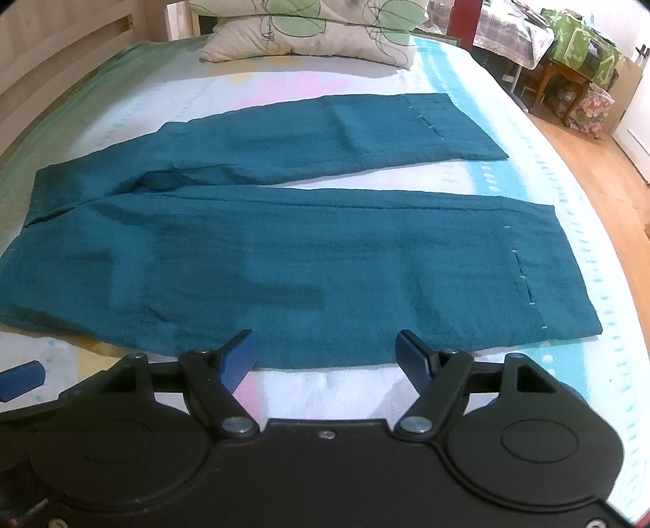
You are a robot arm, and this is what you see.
**Question:** In this photo, does the pants @ (284, 264) lie less than 50 cm from the point the shot was taken from?
**Answer:** Yes.

**Question:** Estimate the real-world distance between the pants @ (284, 264) and the pillow @ (308, 36).
**Answer:** About 64.1 cm.

**Question:** What's the range from the camera to the pillow @ (308, 36)?
**Answer:** About 58.9 cm.

**Question:** Tell me the distance from the viewpoint to the point at (421, 167).
**Answer:** About 42.3 cm.

